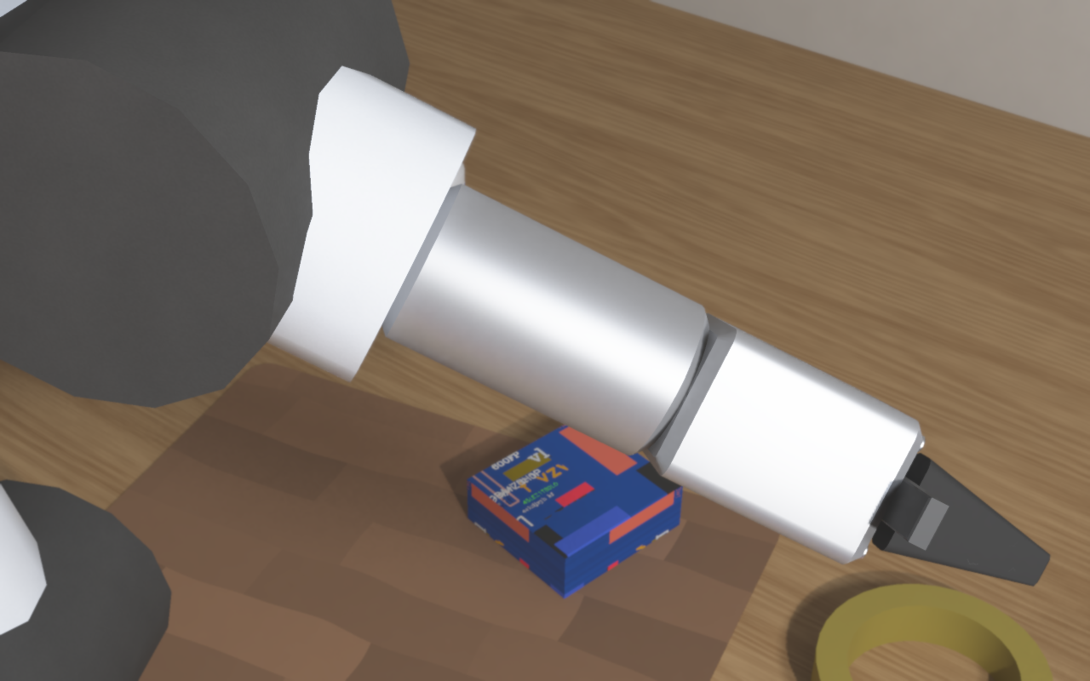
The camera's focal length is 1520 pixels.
Looking through the camera, point [855, 53] is about 120 centimetres away.
The z-distance from the camera to point [472, 71] is 119 centimetres.
Comparing how far the box at [572, 506] and point [25, 389] are from the camera, the farther is point [25, 389].
The segment joining the box at [572, 506] and point [20, 632] has a length of 30 centimetres.
The distance from point [855, 53] to point [472, 71] is 30 centimetres.
